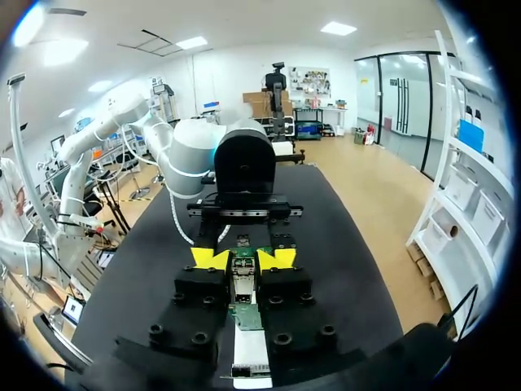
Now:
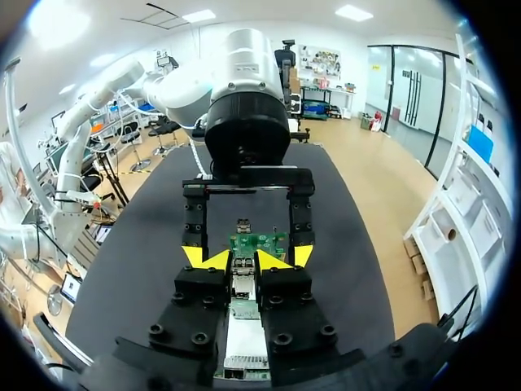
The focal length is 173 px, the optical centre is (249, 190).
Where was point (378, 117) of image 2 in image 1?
[370, 130]
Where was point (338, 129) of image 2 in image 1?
[332, 147]
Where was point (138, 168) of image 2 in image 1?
[138, 195]
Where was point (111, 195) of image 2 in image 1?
[112, 221]
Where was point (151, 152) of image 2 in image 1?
[150, 180]
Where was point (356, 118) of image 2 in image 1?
[350, 134]
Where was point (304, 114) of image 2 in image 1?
[298, 136]
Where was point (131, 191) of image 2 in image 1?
[132, 218]
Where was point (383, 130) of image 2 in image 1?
[377, 142]
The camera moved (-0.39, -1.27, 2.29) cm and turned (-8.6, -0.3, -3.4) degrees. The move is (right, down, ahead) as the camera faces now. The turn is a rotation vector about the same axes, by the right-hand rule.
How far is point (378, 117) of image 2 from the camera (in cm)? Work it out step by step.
Match in image 1: (370, 130)
Lens distortion: too large to triangulate
Depth by eye ≈ 285.6 cm
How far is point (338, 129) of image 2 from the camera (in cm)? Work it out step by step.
Match in image 1: (332, 147)
Lens distortion: too large to triangulate
Depth by eye ≈ 287.5 cm
